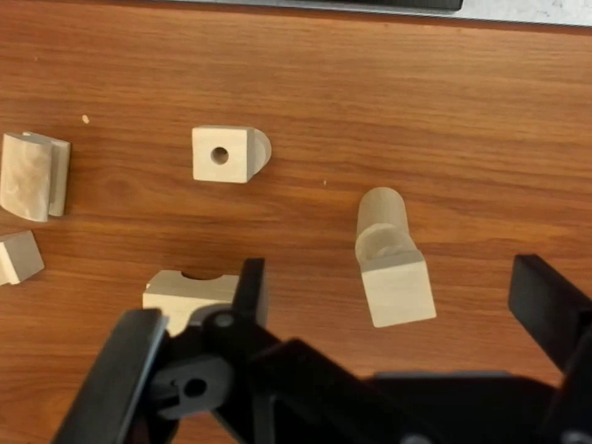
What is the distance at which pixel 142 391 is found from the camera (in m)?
0.090

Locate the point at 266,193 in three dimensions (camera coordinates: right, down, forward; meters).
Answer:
(-0.021, -0.020, 0.317)

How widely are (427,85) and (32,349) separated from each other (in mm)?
358

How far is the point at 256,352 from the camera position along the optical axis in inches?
3.76

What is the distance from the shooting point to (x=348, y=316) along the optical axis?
13.10 inches

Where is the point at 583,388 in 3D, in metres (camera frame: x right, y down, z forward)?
(0.053, 0.031, 0.081)

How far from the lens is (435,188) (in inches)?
11.94

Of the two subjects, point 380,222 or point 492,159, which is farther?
point 492,159

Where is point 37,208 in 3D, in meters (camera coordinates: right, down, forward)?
(-0.171, -0.009, 0.308)

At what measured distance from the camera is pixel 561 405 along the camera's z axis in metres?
0.075

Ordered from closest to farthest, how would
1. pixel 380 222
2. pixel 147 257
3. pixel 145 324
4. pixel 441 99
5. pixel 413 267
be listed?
pixel 145 324
pixel 413 267
pixel 380 222
pixel 441 99
pixel 147 257

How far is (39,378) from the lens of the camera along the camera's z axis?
37.4 centimetres

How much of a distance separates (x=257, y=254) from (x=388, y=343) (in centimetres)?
11.8

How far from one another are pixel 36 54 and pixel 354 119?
0.712 ft

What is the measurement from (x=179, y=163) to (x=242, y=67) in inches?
3.10

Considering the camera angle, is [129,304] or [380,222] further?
[129,304]

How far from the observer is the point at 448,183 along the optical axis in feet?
0.989

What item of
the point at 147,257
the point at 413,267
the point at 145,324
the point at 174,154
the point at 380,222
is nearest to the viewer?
the point at 145,324

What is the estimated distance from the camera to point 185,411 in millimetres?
115

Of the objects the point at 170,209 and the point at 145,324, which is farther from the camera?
the point at 170,209

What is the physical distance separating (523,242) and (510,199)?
1.28 inches

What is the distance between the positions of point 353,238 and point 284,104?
0.339 ft

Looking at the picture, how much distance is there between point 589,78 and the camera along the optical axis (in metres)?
0.277
